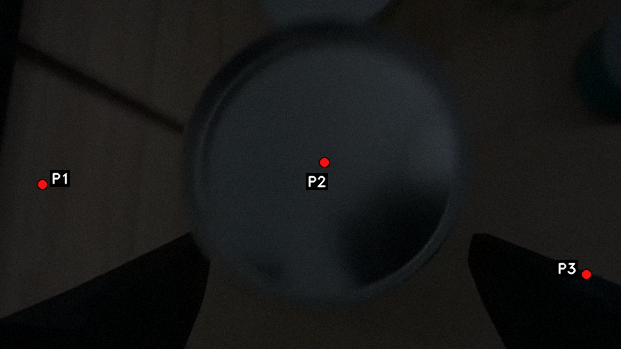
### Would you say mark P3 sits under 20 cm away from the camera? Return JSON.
{"answer": true}

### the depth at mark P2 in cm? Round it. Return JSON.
{"answer_cm": 8}

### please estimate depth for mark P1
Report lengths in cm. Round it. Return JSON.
{"answer_cm": 27}

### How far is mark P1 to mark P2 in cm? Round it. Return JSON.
{"answer_cm": 27}

